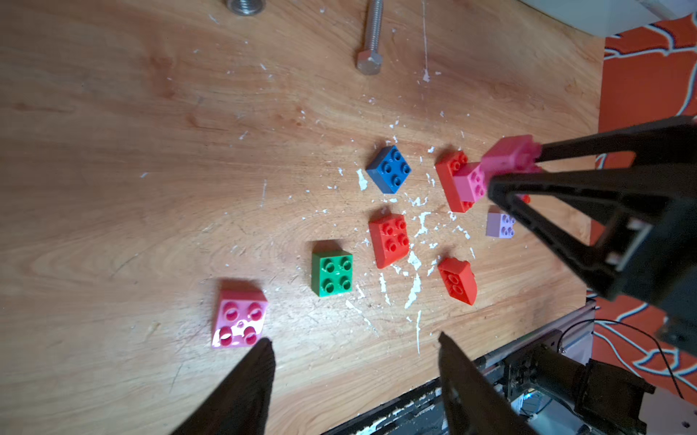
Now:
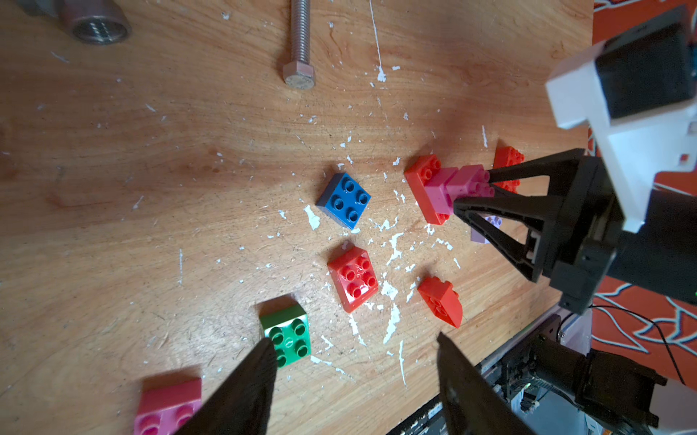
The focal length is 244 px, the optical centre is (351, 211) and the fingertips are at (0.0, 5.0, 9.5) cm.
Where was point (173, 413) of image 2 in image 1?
[247, 306]
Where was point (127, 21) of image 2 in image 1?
[265, 1]
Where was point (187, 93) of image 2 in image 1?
[288, 61]
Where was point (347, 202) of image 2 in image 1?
[394, 169]
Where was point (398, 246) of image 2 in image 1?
[425, 223]
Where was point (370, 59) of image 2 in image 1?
[419, 62]
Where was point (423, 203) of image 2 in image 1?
[449, 191]
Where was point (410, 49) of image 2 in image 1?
[450, 60]
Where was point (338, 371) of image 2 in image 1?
[365, 322]
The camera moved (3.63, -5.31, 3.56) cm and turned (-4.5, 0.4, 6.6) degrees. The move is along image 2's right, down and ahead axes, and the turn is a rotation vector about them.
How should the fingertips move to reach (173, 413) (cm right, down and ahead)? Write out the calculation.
Match in image 1: (247, 306)
Lens distortion: small
With the camera's turn undone = (247, 306) rotated by (4.5, -0.4, -6.6) degrees = (258, 296)
Disparity in y = 296 - 413 = -117 px
Pixels from centre = 296 - 211 = 85 px
Depth = (focal length * move down - pixels from centre * move ahead) / disparity = (244 * (-5.31) - 85 * 3.56) / (-117) = (-1295.64 - 302.6) / (-117) = -1598.24 / (-117) = 13.7 cm
Right of the camera ~ -10.0 cm
Down from the camera ~ 10.7 cm
Offset = (right, down, depth) - fingertips = (-10.0, 10.7, 13.7) - (0.0, 5.0, 9.5) = (-10.0, 5.7, 4.2) cm
Is that point where the fingertips would close? no
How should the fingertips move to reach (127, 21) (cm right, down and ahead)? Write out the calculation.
Match in image 1: (265, 1)
Lens distortion: small
With the camera's turn undone = (265, 1) rotated by (4.5, -0.4, -6.6) degrees = (230, -23)
Disparity in x = 230 - 127 = 103 px
Pixels from centre = 230 - 351 = -121 px
Depth = (focal length * move right - pixels from centre * move ahead) / disparity = (244 * 3.63 - (-121) * 3.56) / 103 = (885.72 - (-430.76)) / 103 = 1316.48 / 103 = 12.8 cm
Right of the camera ~ -11.8 cm
Down from the camera ~ -9.3 cm
Offset = (right, down, depth) - fingertips = (-11.8, -9.3, 12.8) - (0.0, 5.0, 9.5) = (-11.8, -14.3, 3.3) cm
Is that point where the fingertips would close? no
